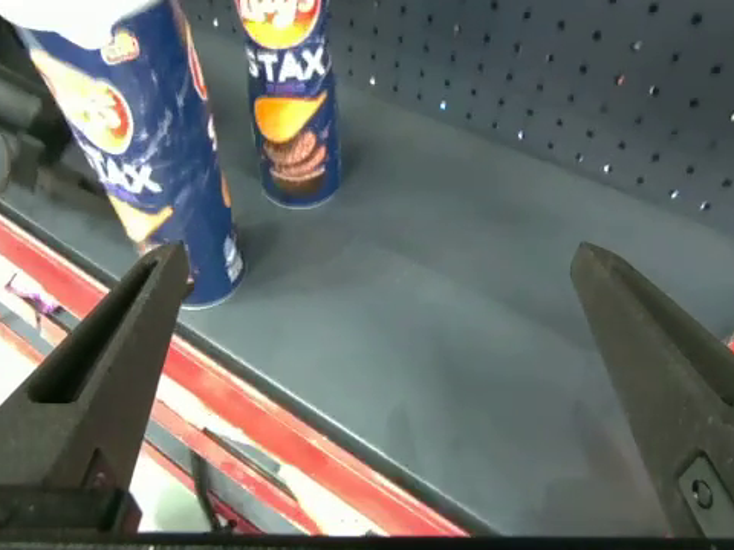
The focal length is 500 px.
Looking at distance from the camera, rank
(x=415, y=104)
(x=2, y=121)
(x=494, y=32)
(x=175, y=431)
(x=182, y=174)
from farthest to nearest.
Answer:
(x=175, y=431), (x=415, y=104), (x=494, y=32), (x=2, y=121), (x=182, y=174)

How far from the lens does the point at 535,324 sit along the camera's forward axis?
33.8 cm

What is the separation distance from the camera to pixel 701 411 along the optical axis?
0.078m

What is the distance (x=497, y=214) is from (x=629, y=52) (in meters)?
0.137

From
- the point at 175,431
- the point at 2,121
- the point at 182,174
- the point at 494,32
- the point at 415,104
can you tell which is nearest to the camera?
the point at 182,174

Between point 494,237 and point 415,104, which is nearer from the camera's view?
point 494,237

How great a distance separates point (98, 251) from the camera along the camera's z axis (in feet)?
1.180

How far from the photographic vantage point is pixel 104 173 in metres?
0.241

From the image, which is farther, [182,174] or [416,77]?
[416,77]

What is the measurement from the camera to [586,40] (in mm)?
356

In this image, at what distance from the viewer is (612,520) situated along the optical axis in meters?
0.267

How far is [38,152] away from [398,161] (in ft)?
0.875

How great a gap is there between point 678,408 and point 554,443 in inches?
8.91

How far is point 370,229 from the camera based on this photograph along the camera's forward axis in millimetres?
380

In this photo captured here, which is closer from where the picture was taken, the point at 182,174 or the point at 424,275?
the point at 182,174

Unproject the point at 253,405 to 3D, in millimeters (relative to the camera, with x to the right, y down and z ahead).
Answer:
(-69, 80, 302)

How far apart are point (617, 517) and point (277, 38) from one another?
1.025 feet

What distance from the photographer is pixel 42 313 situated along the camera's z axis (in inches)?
31.89

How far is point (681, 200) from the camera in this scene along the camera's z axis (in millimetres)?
402

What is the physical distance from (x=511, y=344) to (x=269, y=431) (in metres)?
0.162

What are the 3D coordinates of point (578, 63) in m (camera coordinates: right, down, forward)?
(0.152, -0.153, 0.369)

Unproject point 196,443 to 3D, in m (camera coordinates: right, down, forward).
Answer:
(-0.247, 0.245, 0.712)

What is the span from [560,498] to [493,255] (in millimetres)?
166
